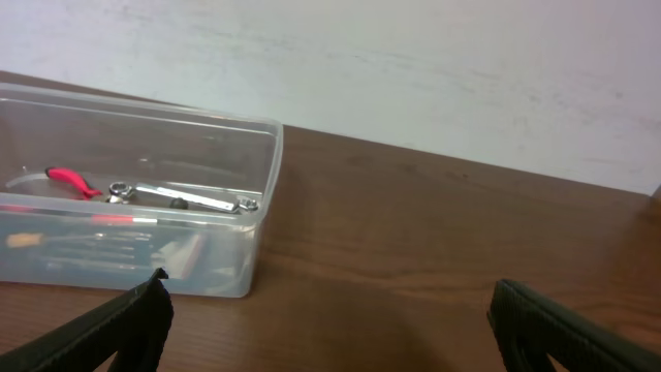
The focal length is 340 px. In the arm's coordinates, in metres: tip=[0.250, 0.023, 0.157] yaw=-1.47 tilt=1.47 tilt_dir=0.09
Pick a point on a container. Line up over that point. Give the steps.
Container: at (81, 243)
Spot straight below the gripper: below the picture
Error right in the picture ~ -0.169 m
Error up in the picture ~ 0.122 m
Picture right, in the arm's axes = (cos(yaw), sin(yaw)) = (cos(-1.47), sin(-1.47)) = (0.101, -0.995)
Picture up, in the arm's axes = (-sin(yaw), cos(yaw)) = (0.995, 0.101)
Move = error right * picture right + error up * picture up = -0.169 * (0.101, -0.995) + 0.122 * (0.995, 0.101) = (0.104, 0.180) m
Target = tip + move = (0.250, 0.023) + (0.104, 0.180) = (0.354, 0.203) m
Distance to move = sqrt(0.104**2 + 0.180**2) = 0.208 m
Lined up to begin with (within 0.02 m)? 0.208 >= 0.02, so no
